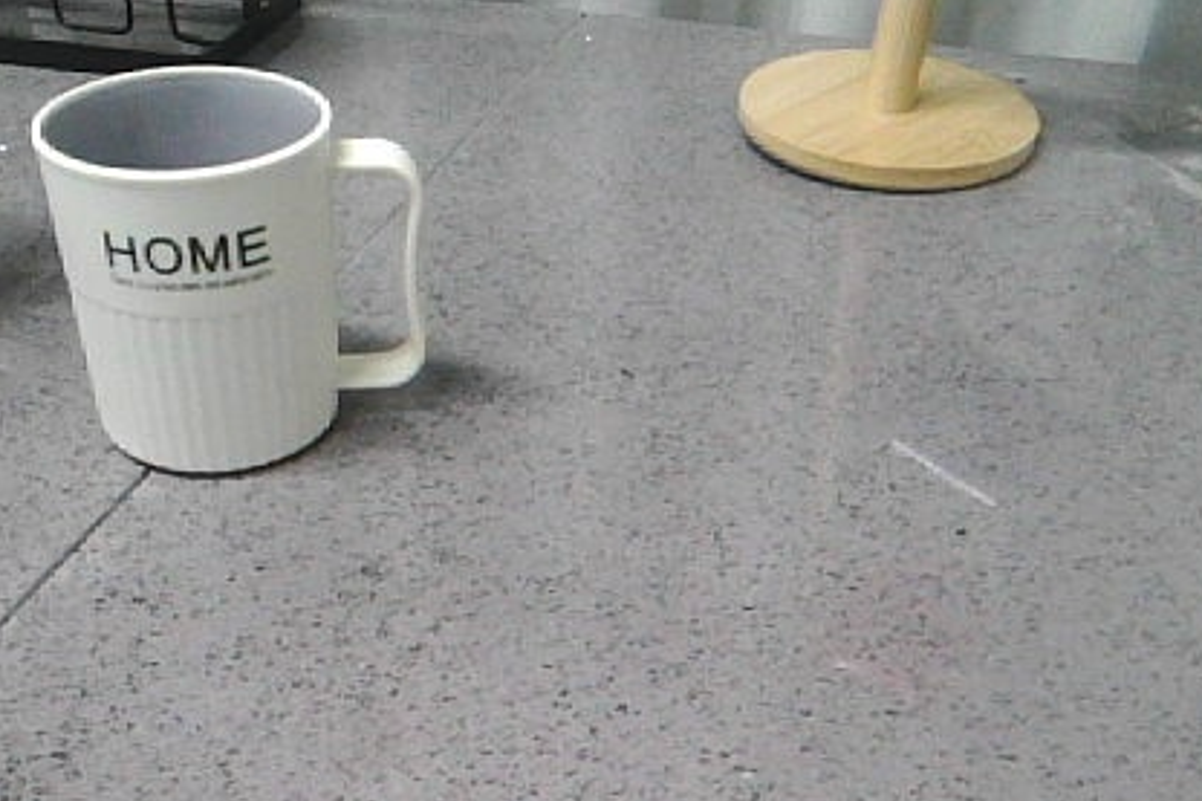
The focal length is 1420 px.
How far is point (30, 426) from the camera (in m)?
0.455
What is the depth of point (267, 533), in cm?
41.0
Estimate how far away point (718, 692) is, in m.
0.356
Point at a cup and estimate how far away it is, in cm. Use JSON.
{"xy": [189, 177], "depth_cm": 36.7}
